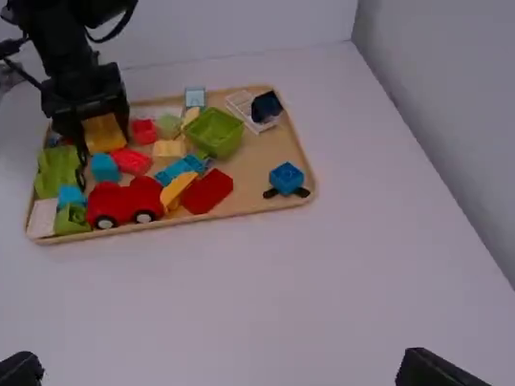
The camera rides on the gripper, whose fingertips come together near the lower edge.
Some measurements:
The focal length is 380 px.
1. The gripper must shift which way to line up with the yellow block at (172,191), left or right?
left
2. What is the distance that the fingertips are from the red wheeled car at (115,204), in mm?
391 mm
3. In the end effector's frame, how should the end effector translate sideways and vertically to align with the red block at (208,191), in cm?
1.5 cm to the left; 8.6 cm down
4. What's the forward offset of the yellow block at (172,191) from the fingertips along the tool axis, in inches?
14.5 in
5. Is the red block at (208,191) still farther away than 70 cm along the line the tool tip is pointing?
no
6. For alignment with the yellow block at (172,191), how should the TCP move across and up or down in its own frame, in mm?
60 mm to the left; 82 mm down
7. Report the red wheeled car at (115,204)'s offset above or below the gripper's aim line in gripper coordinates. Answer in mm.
95 mm down
